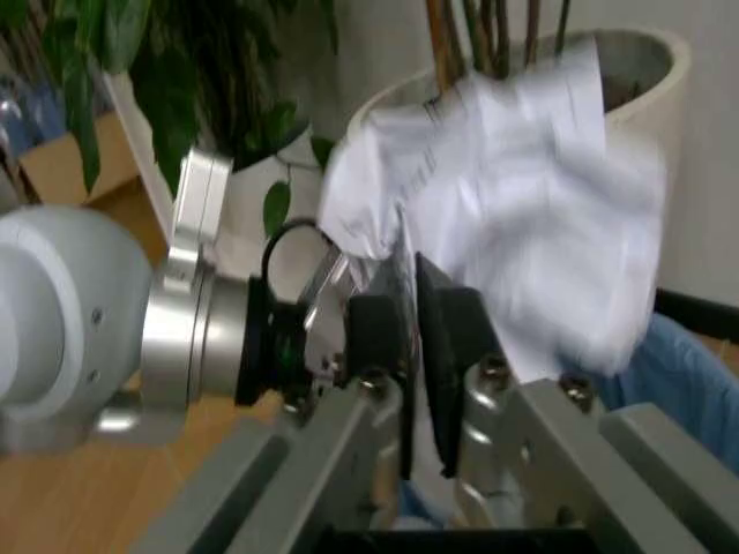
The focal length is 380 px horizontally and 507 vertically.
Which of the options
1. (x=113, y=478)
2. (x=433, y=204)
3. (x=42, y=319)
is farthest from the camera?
(x=113, y=478)

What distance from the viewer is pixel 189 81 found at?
2.556 feet

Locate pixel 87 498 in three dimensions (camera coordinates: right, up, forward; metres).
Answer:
(-0.694, -0.406, 0.919)

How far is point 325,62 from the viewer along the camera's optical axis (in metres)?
1.305

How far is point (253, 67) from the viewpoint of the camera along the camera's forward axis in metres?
0.932

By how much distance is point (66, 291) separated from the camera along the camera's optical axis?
0.766 feet

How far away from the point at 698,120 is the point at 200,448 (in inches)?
46.99

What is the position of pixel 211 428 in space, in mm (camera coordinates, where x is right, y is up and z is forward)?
(-416, -301, 1005)

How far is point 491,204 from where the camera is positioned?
0.468 feet

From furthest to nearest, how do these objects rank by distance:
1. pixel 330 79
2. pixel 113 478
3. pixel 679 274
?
pixel 330 79 > pixel 113 478 > pixel 679 274

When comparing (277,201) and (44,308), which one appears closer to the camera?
(44,308)

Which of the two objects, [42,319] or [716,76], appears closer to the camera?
[42,319]

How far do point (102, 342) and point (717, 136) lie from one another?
91.8 centimetres

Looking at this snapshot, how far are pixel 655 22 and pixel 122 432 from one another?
0.887m

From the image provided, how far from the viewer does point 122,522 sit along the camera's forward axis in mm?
862

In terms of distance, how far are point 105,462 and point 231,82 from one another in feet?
2.737

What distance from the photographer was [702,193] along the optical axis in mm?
694

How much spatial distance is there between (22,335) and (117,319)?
52 millimetres

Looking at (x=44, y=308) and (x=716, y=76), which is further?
(x=716, y=76)

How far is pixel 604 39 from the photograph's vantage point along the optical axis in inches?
22.08

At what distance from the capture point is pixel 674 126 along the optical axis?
0.366 metres

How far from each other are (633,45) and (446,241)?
0.559 meters

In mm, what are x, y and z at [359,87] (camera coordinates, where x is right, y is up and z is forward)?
(-20, 481, 1237)
